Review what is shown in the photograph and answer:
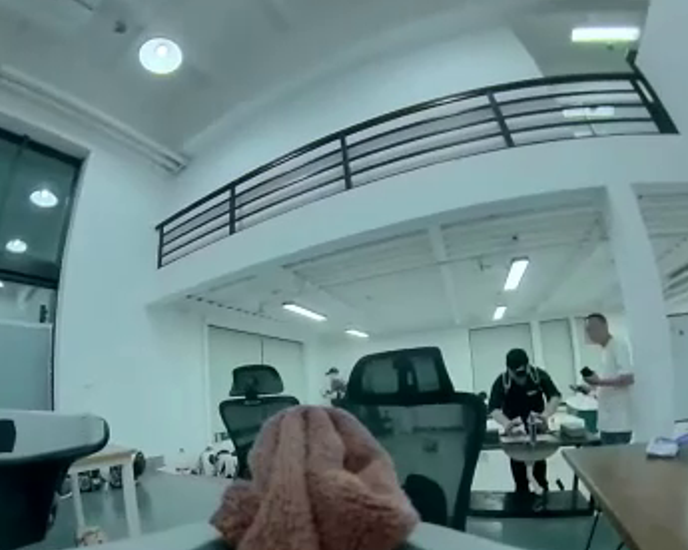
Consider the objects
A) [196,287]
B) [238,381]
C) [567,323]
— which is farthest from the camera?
[567,323]

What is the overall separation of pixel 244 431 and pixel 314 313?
3.233 m

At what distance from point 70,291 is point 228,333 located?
2.757m

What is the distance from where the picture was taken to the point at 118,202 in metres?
3.784

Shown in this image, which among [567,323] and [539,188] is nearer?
[539,188]

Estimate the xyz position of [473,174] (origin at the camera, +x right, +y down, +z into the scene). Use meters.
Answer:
(1.023, -0.831, 2.407)

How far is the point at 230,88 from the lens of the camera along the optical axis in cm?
385.0

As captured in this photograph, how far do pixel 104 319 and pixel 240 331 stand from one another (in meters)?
2.595

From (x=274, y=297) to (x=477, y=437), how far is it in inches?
170.65

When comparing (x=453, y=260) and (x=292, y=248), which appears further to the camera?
(x=453, y=260)

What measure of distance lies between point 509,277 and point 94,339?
5345mm

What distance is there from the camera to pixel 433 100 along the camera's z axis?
2.971 meters

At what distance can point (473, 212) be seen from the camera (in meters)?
2.460

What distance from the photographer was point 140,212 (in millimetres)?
4097

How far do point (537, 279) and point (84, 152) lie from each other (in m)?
6.824

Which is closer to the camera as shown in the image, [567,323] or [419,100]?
[419,100]

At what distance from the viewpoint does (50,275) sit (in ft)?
9.585

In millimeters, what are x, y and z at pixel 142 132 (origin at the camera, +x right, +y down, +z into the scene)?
(-2899, -2309, 4014)

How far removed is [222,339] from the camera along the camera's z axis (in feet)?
16.488

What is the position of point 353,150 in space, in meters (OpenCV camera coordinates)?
(0.112, -1.299, 3.201)

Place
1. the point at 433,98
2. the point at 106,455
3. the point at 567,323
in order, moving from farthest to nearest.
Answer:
the point at 567,323 > the point at 433,98 > the point at 106,455

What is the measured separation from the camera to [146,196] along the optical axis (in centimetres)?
424.9

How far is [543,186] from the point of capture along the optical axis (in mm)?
2175
